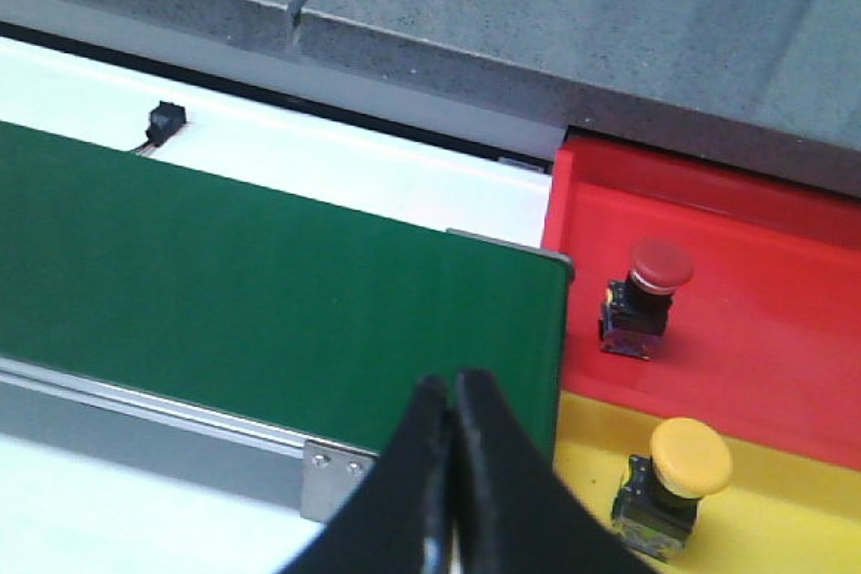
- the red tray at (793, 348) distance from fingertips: 0.450 meters
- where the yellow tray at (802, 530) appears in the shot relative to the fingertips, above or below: below
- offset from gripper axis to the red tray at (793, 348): 0.229 meters to the right and 0.178 meters down
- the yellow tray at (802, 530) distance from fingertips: 0.364 meters
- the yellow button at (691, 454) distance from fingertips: 0.255 meters
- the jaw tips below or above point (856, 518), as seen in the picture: above
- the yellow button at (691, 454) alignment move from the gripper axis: 0.107 meters to the right and 0.143 meters down
